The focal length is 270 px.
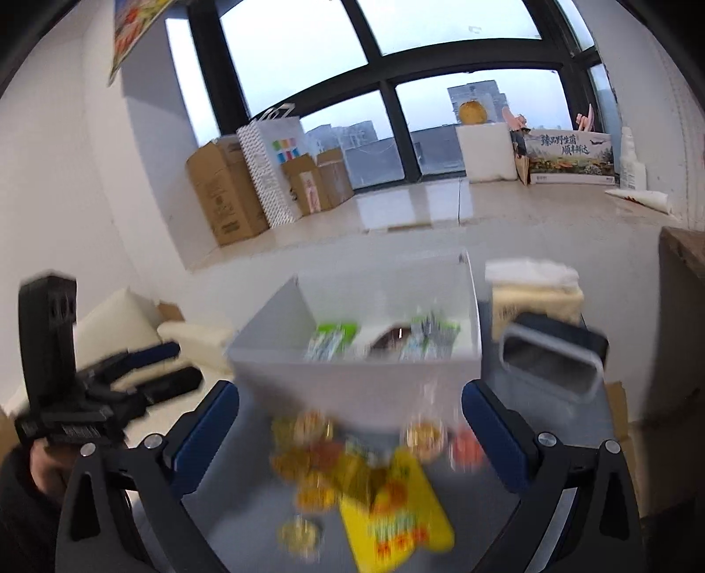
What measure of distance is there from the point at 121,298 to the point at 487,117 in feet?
5.243

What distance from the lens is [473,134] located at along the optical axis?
60.2cm

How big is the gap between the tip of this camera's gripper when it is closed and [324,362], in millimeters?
113

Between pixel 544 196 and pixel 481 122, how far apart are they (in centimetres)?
34.5

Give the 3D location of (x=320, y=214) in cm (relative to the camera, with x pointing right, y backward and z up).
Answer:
(-9.0, -85.3, 29.5)

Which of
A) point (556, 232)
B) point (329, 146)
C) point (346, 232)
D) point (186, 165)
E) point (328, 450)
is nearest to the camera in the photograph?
point (328, 450)

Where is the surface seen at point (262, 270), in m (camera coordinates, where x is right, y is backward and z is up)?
(-0.227, -0.700, 0.091)

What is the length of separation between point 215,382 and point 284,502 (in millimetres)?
786

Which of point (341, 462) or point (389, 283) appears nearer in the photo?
point (341, 462)

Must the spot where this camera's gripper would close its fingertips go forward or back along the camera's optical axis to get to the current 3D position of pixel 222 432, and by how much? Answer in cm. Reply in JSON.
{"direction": "back", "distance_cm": 4.2}

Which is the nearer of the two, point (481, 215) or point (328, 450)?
point (328, 450)

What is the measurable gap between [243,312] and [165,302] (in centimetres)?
59.9

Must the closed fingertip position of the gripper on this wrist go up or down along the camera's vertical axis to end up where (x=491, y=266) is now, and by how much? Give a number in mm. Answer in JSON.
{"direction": "up", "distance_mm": 86}

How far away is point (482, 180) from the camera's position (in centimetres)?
67.5

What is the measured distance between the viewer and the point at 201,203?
0.895 meters

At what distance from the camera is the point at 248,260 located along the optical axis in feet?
2.299

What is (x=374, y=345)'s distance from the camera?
39.6cm

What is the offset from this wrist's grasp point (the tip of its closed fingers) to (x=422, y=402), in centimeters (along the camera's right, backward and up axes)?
(6.9, -10.6, -5.4)

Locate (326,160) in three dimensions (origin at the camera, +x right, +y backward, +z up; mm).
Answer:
(-80, -936, 556)

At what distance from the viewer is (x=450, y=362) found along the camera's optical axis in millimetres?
199

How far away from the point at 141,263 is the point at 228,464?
1.171 metres

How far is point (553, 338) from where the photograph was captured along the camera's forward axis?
0.733 ft

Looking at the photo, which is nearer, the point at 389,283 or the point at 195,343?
the point at 389,283

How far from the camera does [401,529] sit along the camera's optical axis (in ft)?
0.540

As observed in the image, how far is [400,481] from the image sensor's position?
0.213m

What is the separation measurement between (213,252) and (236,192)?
0.267 meters

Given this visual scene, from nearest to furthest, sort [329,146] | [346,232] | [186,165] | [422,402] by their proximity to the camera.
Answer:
[422,402] < [346,232] < [186,165] < [329,146]
